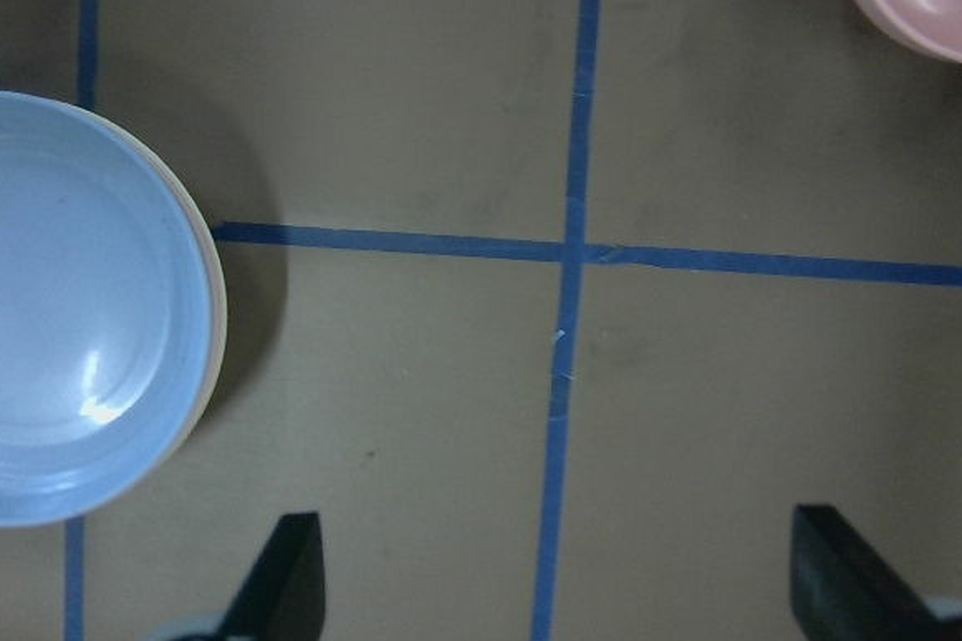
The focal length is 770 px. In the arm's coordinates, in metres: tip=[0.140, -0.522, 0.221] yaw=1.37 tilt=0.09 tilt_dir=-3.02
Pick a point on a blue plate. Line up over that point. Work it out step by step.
Blue plate: pixel (96, 305)
Where the gripper would land: (534, 350)
Offset right in the image ≈ -0.217 m
Offset up in the image ≈ 0.029 m
Image right, in the arm's axes = (cos(yaw), sin(yaw)) = (cos(1.37), sin(1.37)) = (0.199, 0.980)
Image up, in the arm's axes = (-sin(yaw), cos(yaw)) = (-0.980, 0.199)
Move = offset right × image right + offset up × image up = -0.217 × (0.199, 0.980) + 0.029 × (-0.980, 0.199) = (-0.072, -0.207) m
Goal = tip + move = (0.140, -0.522) + (-0.072, -0.207) = (0.068, -0.729) m
Length of the move = √((-0.072)² + (-0.207)²) = 0.219 m
Already lined up (within 0.02 m)? 0.219 ≥ 0.02, so no
